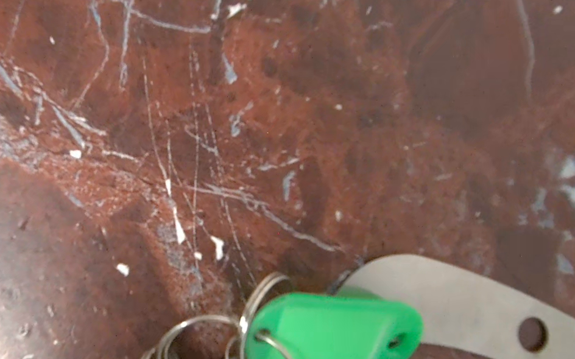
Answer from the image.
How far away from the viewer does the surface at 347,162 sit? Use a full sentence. Relative to the camera, the surface at 347,162 sits at a depth of 0.122 m.
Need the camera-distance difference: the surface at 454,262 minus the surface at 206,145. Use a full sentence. The depth gap between the surface at 206,145 and the farther surface at 454,262 is 0.024 m.
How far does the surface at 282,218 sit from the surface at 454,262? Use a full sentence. The vector from the surface at 454,262 to the surface at 282,218 has a length of 0.050 m.
